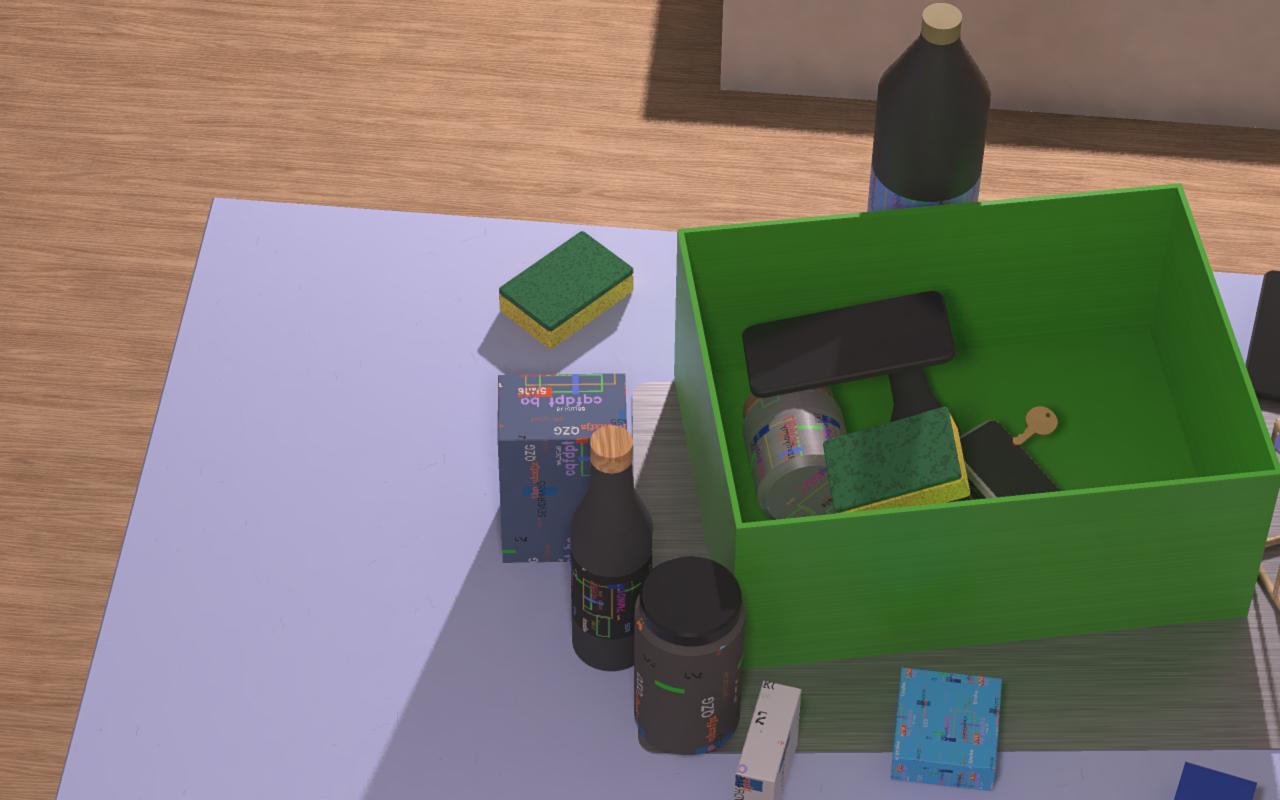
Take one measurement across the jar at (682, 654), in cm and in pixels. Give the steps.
Actual size ≈ 7.7 cm
Endpoints: (634, 653), (742, 657)
Size in pixels = sqrt((742 - 634)^2 + (657 - 653)^2) = 108 px
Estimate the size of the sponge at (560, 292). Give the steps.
Actual size ≈ 10.3 cm
Endpoints: (517, 324), (614, 254)
Size in pixels = sqrt((614 - 517)^2 + (324 - 254)^2) = 120 px
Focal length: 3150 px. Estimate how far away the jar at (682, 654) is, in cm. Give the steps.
Distance from the camera = focal length * actual size / size in pixels = 3150 * 7.7 / 108 = 224.6 cm
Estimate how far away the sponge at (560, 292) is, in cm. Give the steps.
Distance from the camera = focal length * actual size / size in pixels = 3150 * 10.3 / 120 = 270.4 cm
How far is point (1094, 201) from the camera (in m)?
2.471
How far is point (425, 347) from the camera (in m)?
2.586
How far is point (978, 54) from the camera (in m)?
4.041
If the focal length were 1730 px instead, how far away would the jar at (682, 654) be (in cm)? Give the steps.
Distance from the camera = focal length * actual size / size in pixels = 1730 * 7.7 / 108 = 123.3 cm
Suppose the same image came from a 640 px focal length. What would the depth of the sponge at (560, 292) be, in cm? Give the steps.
Distance from the camera = focal length * actual size / size in pixels = 640 * 10.3 / 120 = 54.9 cm
